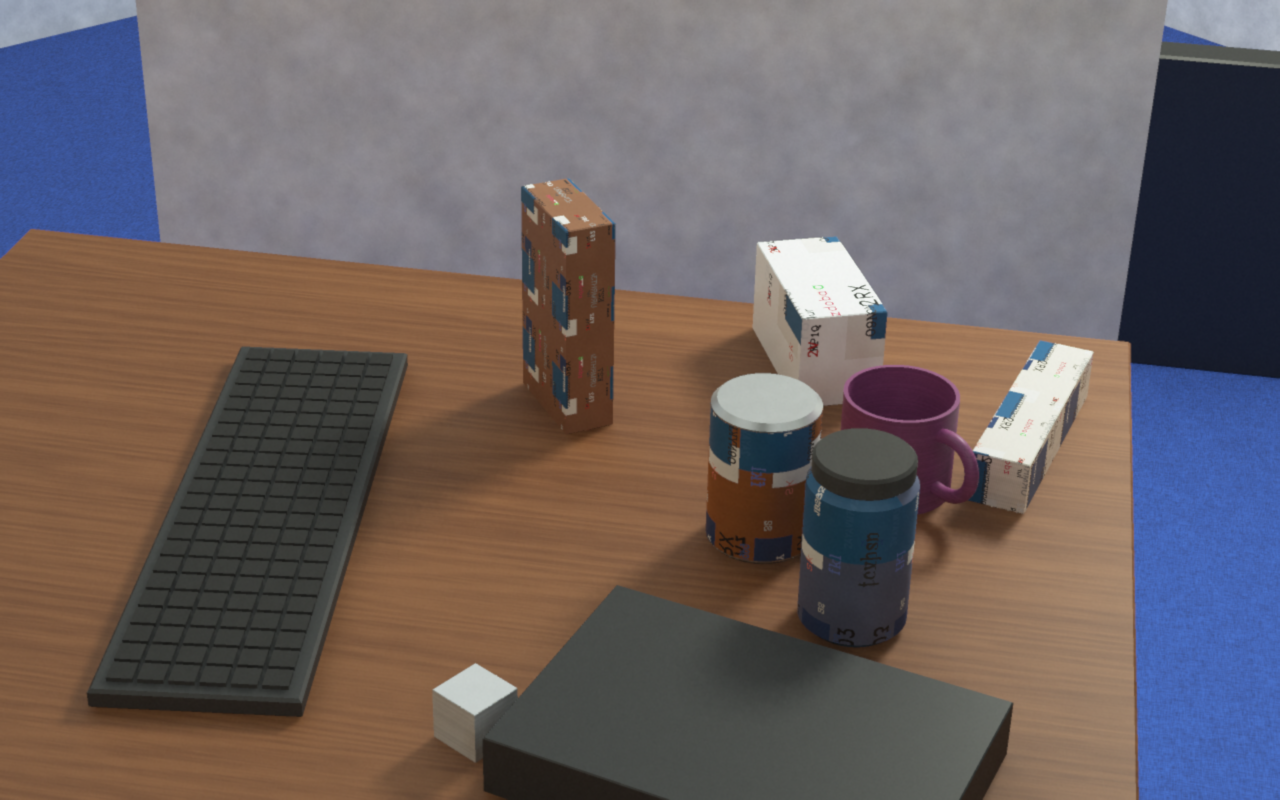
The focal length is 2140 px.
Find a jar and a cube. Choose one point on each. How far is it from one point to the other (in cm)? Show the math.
Jar: pixel (858, 537), depth ≈ 131.0 cm
Cube: pixel (470, 709), depth ≈ 124.0 cm
Offset across the image ≈ 25.1 cm
Depth offset = 131.0 - 124.0 = 7.0 cm
Distance = √(offset across the image² + depth offset²) = √(25.1² + 7.0²) = 26.1 cm
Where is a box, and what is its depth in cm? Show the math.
Location: (568, 304)
Edges: (568, 178), (568, 433)
Apparent span = 433 - 178 = 255 px
Actual span ≈ 18.7 cm
Depth = focal length · actual span / apparent span = 2140 · 18.7 / 255 = 156.9 cm
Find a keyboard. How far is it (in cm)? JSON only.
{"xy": [256, 538], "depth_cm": 142.2}
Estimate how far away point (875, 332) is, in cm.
159.8
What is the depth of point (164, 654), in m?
1.311
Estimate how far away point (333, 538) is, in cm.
142.4
